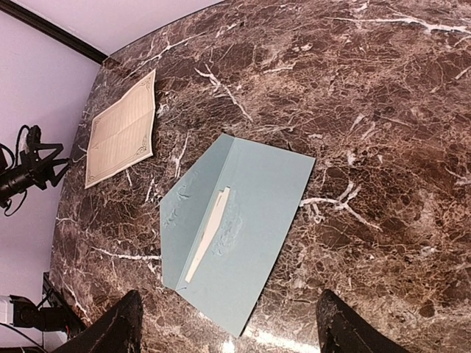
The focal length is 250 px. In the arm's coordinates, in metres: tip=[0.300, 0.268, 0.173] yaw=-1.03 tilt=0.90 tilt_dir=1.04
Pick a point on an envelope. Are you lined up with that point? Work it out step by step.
Envelope: at (228, 212)
Where the gripper would land if lowered vertically: (315, 273)
Offset right in the image ≈ -0.098 m
Offset up in the image ≈ 0.072 m
Image right, in the arm's axes = (cos(yaw), sin(yaw)) = (cos(-1.03), sin(-1.03)) = (0.515, -0.857)
Image up, in the arm's axes = (-sin(yaw), cos(yaw)) = (0.857, 0.515)
Move = offset right * image right + offset up * image up = -0.098 * (0.515, -0.857) + 0.072 * (0.857, 0.515) = (0.011, 0.121) m
Target = tip + move = (0.300, 0.268) + (0.011, 0.121) = (0.311, 0.389) m
Distance to move = sqrt(0.011^2 + 0.121^2) = 0.121 m
Lined up (within 0.02 m)? 0.121 >= 0.02, so no
